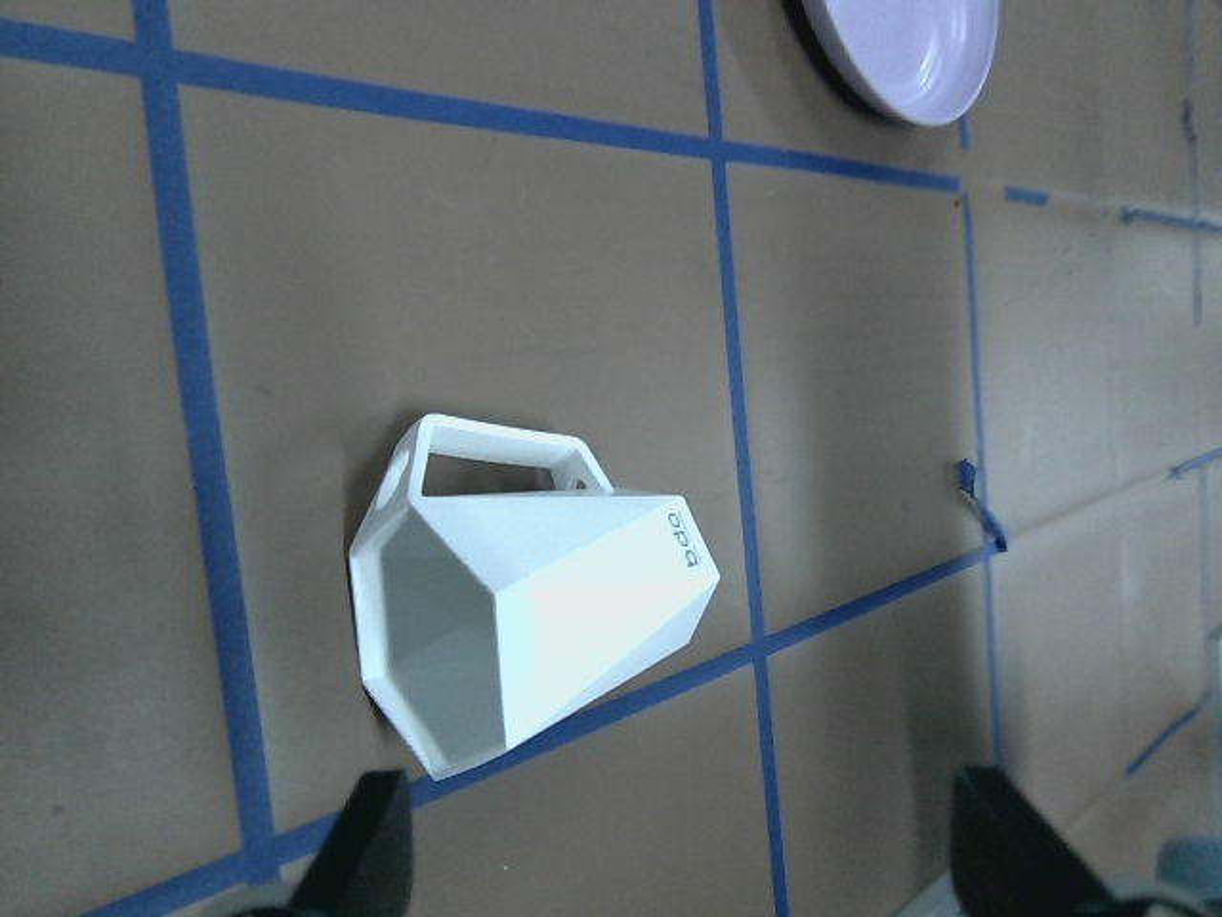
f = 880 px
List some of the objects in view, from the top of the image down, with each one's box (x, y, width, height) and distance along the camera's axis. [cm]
1. white bowl: [802, 0, 199, 126], 51.7 cm
2. white octagonal mug: [349, 415, 371, 363], 24.0 cm

